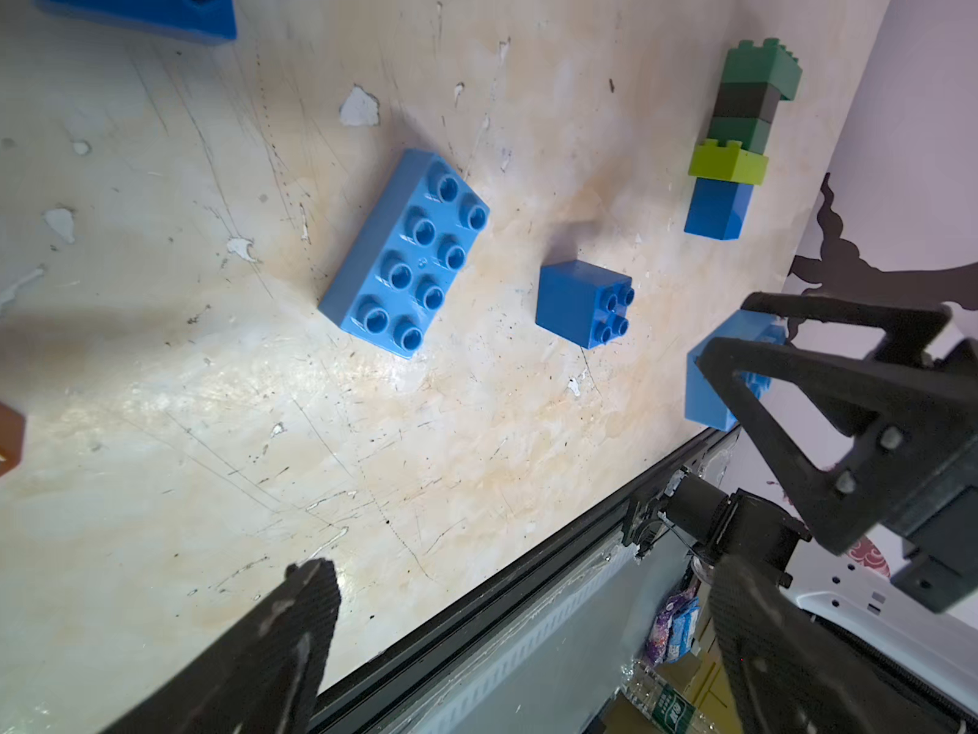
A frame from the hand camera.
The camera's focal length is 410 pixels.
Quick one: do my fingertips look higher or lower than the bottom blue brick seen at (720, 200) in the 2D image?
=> lower
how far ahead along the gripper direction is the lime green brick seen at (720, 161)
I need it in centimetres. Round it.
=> ~24 cm
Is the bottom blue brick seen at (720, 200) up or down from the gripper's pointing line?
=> up
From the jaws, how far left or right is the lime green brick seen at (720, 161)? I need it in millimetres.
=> right 138 mm
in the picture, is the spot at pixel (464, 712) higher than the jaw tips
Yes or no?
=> no
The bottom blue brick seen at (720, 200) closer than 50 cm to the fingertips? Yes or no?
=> yes
